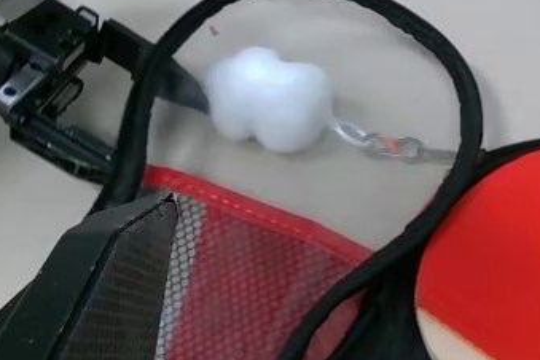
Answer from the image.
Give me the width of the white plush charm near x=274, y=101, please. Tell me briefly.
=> Maybe 1.7 inches.
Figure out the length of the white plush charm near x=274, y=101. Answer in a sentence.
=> I'd guess 2.7 inches.
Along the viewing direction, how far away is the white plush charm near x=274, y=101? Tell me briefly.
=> Estimated at 12.6 inches.
